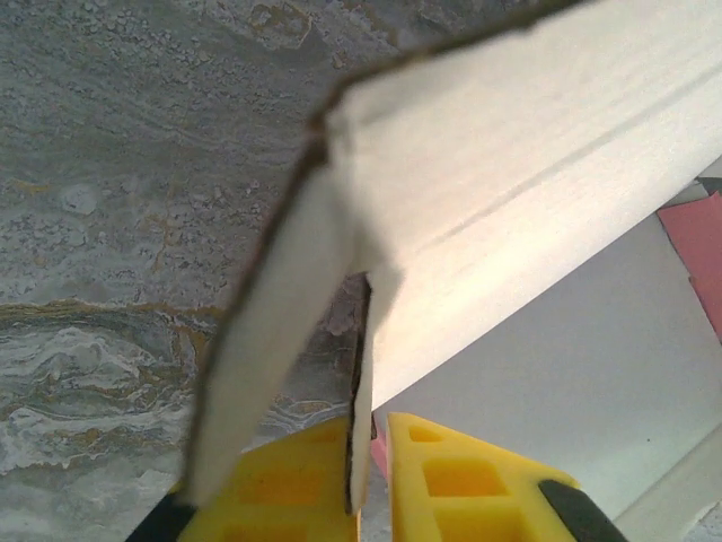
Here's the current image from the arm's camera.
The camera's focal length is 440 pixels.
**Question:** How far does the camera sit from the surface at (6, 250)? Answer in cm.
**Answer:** 14.3 cm, roughly.

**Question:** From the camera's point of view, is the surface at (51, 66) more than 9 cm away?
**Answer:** Yes.

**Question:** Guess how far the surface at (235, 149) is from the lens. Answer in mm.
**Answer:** It's about 163 mm away.

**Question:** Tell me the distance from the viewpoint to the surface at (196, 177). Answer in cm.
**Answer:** That's 15.9 cm.

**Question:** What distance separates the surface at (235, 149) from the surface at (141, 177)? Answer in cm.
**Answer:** My estimate is 3.4 cm.

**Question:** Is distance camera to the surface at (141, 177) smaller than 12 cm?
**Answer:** No.

